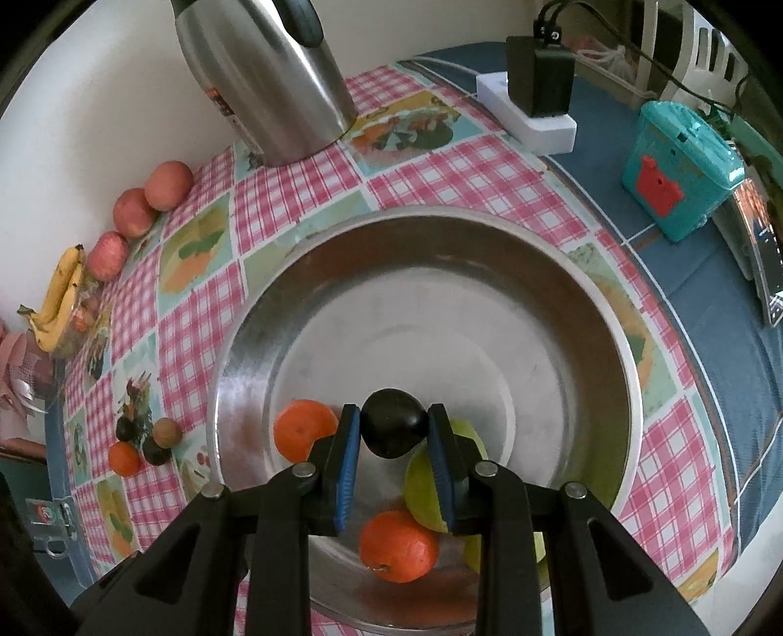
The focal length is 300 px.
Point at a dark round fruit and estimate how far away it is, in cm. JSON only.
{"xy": [393, 428], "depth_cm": 11.0}
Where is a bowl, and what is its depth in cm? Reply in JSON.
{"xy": [562, 274], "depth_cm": 12.8}
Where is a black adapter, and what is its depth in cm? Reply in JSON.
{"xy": [535, 98], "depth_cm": 14.7}
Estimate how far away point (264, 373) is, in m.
0.178
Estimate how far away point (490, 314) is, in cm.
16.0
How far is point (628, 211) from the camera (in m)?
0.157
